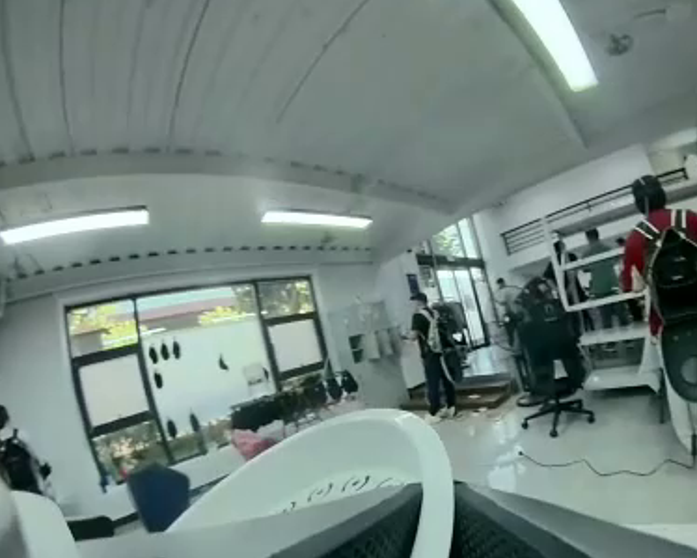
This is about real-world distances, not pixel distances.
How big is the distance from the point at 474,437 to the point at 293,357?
9.619 feet

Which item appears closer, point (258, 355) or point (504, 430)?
point (504, 430)

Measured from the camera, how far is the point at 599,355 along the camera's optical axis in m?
2.44

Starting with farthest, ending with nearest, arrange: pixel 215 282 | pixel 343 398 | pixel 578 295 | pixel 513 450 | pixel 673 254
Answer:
1. pixel 215 282
2. pixel 343 398
3. pixel 578 295
4. pixel 513 450
5. pixel 673 254

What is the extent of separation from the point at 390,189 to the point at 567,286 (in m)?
2.29

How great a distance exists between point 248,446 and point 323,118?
2258mm

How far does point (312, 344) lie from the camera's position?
449.7 cm

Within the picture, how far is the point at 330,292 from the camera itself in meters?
4.72

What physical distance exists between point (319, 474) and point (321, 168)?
2974 mm

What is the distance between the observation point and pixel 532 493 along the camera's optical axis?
1087mm

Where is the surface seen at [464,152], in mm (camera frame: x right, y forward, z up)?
(1144, 2804, 1404)

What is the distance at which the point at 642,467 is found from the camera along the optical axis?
777 millimetres

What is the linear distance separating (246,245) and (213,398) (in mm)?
2078

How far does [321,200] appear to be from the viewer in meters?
3.35

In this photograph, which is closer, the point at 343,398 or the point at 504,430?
the point at 504,430

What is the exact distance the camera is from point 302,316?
459.0 cm

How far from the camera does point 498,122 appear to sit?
2.33m

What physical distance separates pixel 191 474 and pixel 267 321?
227.7 cm

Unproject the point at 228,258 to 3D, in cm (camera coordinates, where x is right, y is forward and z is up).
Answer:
(-166.1, 406.6, 31.3)

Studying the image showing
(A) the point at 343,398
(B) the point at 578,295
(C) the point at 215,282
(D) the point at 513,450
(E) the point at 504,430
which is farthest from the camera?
(C) the point at 215,282

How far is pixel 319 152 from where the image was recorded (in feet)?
8.59

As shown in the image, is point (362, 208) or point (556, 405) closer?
point (556, 405)

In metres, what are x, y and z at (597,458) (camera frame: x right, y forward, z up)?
(1.545, 1.076, -1.114)
